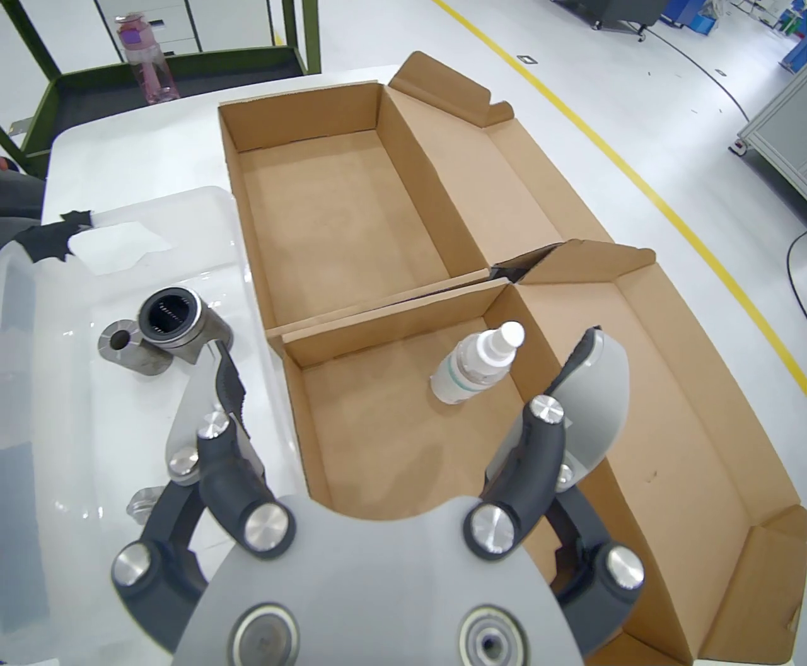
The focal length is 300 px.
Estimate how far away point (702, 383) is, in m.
0.32
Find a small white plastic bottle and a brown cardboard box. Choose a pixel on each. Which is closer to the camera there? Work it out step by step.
Small white plastic bottle: pixel (479, 369), depth ≈ 20.3 cm
Brown cardboard box: pixel (661, 377), depth ≈ 32.4 cm
Compare the depths: 20.3 < 32.4
Closer to the camera: small white plastic bottle
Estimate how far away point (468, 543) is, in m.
0.06
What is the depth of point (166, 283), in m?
0.32
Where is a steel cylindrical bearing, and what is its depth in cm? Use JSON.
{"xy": [169, 314], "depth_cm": 25.5}
